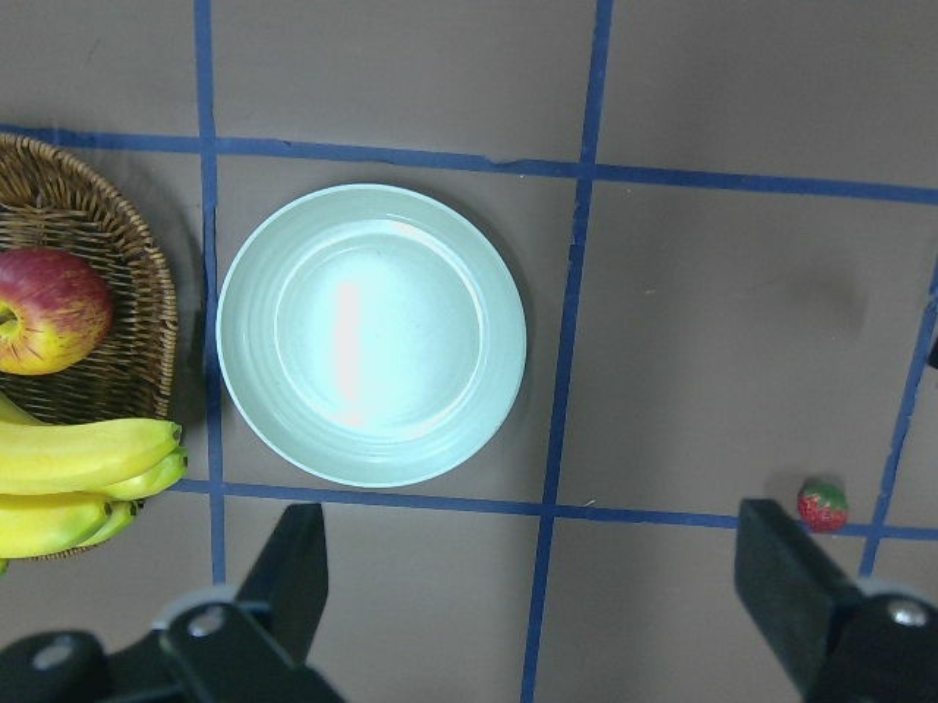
If the wrist turned the camera toward the strawberry at 822,501, would it be turning right or left?
right
To slip past the strawberry at 822,501 without contact, should the gripper travel along the right or left part of the frame?
left
